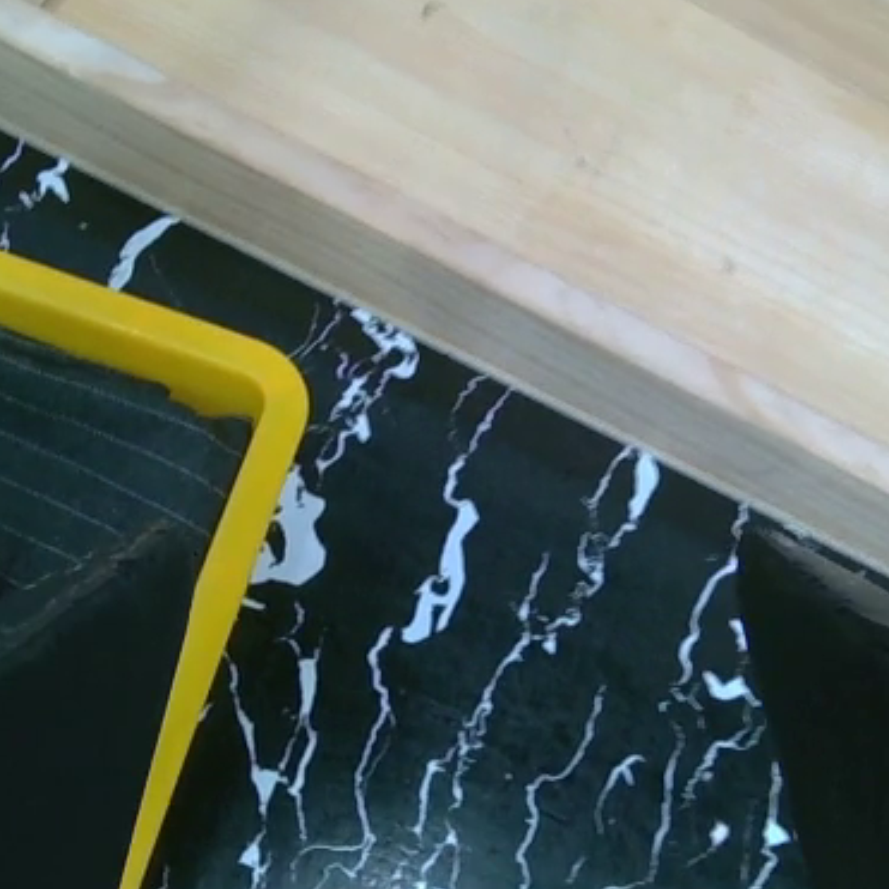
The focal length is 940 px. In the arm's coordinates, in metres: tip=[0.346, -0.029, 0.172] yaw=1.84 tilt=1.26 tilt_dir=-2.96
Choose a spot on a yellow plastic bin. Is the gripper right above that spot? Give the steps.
Yellow plastic bin: at (219, 372)
Going straight down, the gripper lands at: (328, 676)
Gap right in the picture ≈ -0.044 m
Gap up in the picture ≈ 0.071 m
Picture right, in the arm's axes = (cos(yaw), sin(yaw)) = (cos(1.84), sin(1.84)) = (-0.266, 0.964)
Picture up, in the arm's axes = (-sin(yaw), cos(yaw)) = (-0.964, -0.266)
Move = gap right × picture right + gap up × picture up = -0.044 × (-0.266, 0.964) + 0.071 × (-0.964, -0.266) = (-0.057, -0.061) m
Target = tip + move = (0.346, -0.029) + (-0.057, -0.061) = (0.289, -0.090) m
Length of the move = √((-0.057)² + (-0.061)²) = 0.083 m
Lined up (within 0.02 m)? 0.083 ≥ 0.02, so no
